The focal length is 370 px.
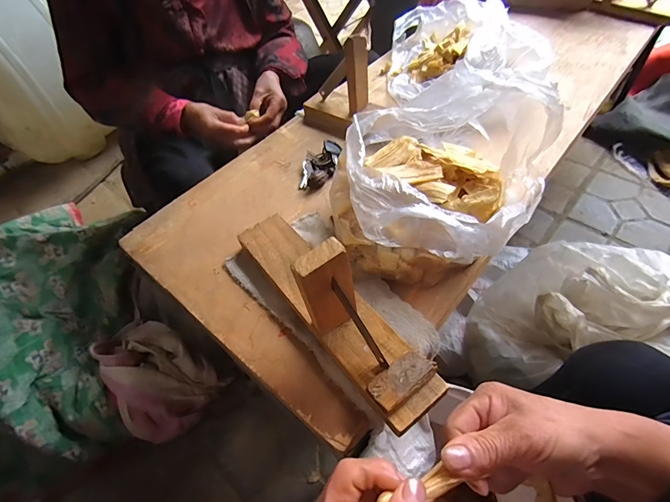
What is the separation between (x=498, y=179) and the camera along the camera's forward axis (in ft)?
1.387

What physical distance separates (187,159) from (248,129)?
0.142 m

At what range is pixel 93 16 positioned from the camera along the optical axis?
0.631 meters

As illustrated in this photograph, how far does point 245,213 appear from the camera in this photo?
498 millimetres

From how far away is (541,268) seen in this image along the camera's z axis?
0.635 meters

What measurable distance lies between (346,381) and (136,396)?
0.550 m

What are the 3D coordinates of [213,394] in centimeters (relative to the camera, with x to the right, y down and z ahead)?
(-26.1, 30.7, 78.8)

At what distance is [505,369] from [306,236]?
0.426 meters

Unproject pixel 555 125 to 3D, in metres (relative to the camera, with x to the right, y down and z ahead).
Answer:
(0.204, -0.116, 0.341)

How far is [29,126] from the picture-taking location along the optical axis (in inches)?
43.93

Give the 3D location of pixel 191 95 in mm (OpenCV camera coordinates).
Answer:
(-296, -319, 756)

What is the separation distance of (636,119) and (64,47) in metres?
1.571

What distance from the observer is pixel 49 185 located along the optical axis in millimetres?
1324

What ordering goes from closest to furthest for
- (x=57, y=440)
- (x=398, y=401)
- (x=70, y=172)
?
(x=398, y=401)
(x=57, y=440)
(x=70, y=172)

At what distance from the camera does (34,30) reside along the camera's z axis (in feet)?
3.409

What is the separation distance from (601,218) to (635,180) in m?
0.237

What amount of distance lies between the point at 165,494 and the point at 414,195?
0.752 meters

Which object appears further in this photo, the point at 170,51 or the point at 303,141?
the point at 170,51

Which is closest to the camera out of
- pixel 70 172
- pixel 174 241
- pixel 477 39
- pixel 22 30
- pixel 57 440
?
pixel 174 241

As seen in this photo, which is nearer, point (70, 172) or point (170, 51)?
point (170, 51)

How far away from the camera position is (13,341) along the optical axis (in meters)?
0.727

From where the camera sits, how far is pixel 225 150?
0.747 metres

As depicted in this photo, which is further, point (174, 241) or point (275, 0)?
point (275, 0)
